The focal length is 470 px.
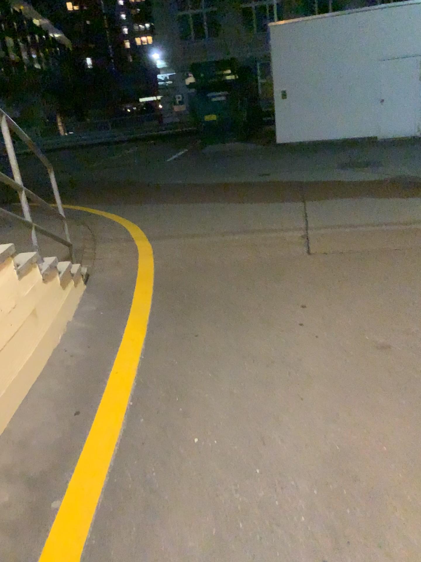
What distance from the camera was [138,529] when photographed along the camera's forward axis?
1.69 meters

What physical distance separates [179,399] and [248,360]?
49 centimetres

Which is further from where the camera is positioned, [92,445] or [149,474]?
[92,445]

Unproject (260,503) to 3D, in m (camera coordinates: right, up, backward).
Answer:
(0.19, -0.85, -1.74)

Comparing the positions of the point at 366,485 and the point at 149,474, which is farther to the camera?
the point at 149,474

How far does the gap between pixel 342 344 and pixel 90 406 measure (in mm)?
1456

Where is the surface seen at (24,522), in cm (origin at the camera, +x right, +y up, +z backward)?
(-70, -93, -176)

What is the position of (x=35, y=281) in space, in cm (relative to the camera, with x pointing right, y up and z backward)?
(-105, -4, -281)

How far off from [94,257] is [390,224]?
3.12 m

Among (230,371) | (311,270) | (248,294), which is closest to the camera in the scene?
(230,371)

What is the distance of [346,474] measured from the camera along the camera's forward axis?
1817 millimetres

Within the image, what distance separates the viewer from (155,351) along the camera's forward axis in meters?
2.90

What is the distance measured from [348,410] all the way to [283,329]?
87 centimetres

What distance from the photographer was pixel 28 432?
226 centimetres

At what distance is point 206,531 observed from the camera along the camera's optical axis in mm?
1643

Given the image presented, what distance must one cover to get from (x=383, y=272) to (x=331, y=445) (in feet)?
6.64

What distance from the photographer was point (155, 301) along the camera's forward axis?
3633 millimetres

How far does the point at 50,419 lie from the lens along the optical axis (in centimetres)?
234

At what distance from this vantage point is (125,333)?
3158mm

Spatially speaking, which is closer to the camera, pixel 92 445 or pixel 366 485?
pixel 366 485

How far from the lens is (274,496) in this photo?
1758 millimetres

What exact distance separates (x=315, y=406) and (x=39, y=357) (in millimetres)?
1603

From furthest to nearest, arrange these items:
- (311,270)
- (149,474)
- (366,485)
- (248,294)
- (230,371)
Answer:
(311,270), (248,294), (230,371), (149,474), (366,485)
